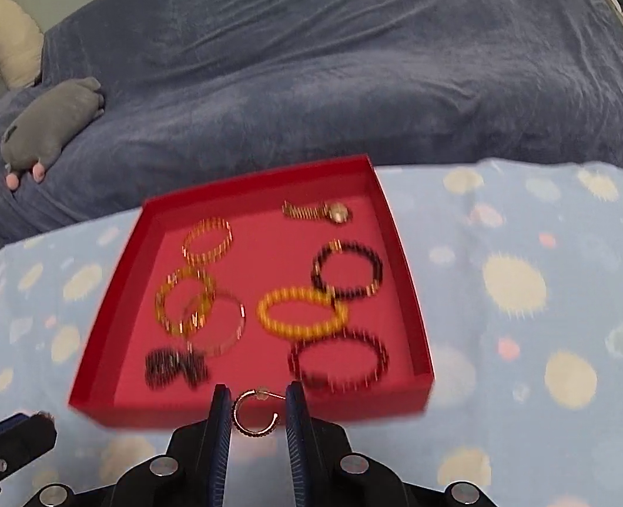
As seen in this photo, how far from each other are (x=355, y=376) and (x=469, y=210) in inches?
8.05

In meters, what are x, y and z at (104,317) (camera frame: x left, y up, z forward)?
(0.167, -0.049, 0.258)

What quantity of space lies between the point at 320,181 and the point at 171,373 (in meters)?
0.227

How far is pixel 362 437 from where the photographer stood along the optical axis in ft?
0.663

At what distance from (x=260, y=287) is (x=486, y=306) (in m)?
0.187

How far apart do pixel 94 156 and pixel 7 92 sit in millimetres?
1064

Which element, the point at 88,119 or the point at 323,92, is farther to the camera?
the point at 88,119

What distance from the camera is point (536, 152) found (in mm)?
731

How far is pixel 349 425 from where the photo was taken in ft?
0.686

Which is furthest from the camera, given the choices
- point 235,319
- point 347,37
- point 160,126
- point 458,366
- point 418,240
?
point 347,37

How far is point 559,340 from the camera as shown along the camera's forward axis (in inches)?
8.75

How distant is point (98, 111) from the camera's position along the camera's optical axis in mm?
1079

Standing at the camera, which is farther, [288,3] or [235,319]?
[288,3]

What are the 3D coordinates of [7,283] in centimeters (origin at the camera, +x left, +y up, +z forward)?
(45.8, -2.8, 41.1)

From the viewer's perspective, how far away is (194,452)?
7.5 cm

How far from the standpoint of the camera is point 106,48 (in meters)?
1.095

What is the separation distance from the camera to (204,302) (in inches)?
11.90

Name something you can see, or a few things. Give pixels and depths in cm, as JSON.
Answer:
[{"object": "watch", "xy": [320, 213], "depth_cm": 36.0}]
